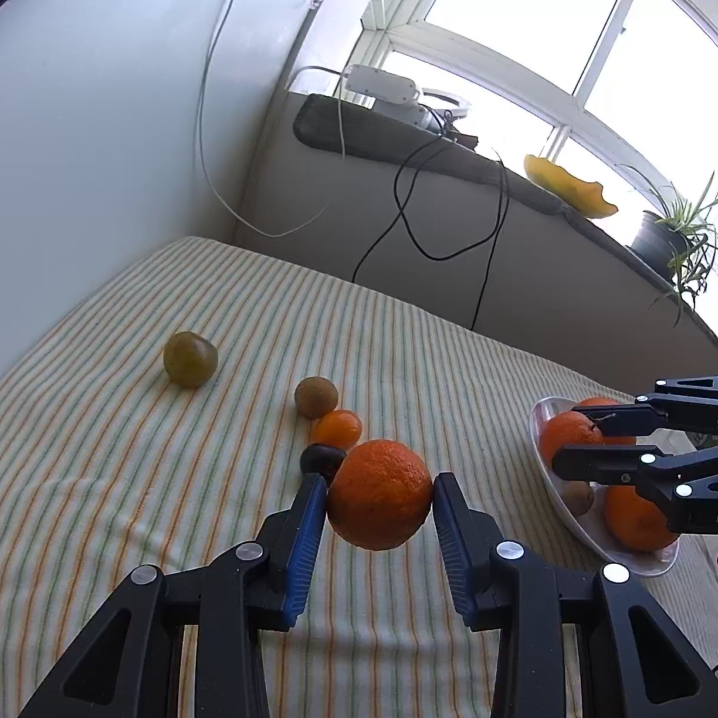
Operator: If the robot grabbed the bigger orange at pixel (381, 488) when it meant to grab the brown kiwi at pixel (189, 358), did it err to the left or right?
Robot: right
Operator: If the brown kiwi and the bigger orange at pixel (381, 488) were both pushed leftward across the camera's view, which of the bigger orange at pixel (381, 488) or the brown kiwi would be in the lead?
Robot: the brown kiwi
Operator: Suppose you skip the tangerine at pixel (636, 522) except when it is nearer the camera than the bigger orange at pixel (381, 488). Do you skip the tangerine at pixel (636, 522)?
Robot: yes
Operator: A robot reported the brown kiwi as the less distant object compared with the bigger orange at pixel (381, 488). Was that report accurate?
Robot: no
